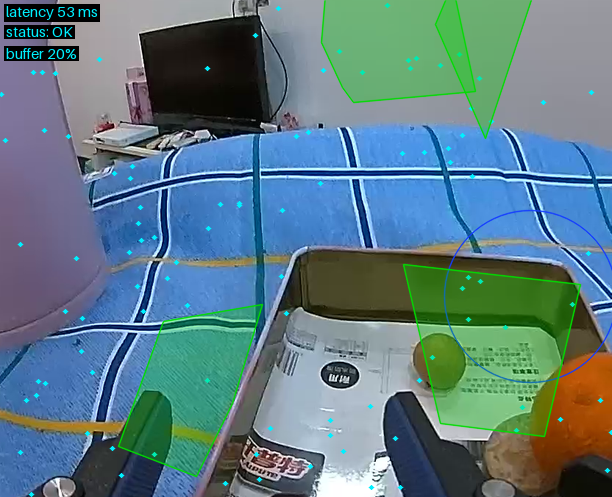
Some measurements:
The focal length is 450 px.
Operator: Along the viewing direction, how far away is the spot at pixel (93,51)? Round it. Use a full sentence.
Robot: The spot at pixel (93,51) has a depth from the camera of 257cm.
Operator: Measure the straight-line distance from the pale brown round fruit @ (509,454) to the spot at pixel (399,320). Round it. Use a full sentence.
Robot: Taking depth into account, the pale brown round fruit @ (509,454) and the spot at pixel (399,320) are 12cm apart.
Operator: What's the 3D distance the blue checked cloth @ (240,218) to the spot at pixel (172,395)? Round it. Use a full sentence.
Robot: The actual distance between the blue checked cloth @ (240,218) and the spot at pixel (172,395) is close to 17cm.
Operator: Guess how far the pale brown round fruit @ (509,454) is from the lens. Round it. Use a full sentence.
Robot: The z-distance from the camera to the pale brown round fruit @ (509,454) is 13cm.
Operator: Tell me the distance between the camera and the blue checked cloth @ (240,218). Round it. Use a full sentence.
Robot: The distance from the camera to the blue checked cloth @ (240,218) comes out to 34cm.
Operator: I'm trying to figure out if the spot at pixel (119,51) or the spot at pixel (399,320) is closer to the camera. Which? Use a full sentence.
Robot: Weighing the spot at pixel (119,51) against the spot at pixel (399,320) for camera distance, the nearer is the spot at pixel (399,320).
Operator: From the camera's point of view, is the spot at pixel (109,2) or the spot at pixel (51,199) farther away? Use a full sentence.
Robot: Depth comparison of the spot at pixel (51,199) and the spot at pixel (109,2): the farther is the spot at pixel (109,2).
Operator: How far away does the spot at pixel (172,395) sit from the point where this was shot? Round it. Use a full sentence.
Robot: The estimated depth of the spot at pixel (172,395) from the camera is 20cm.
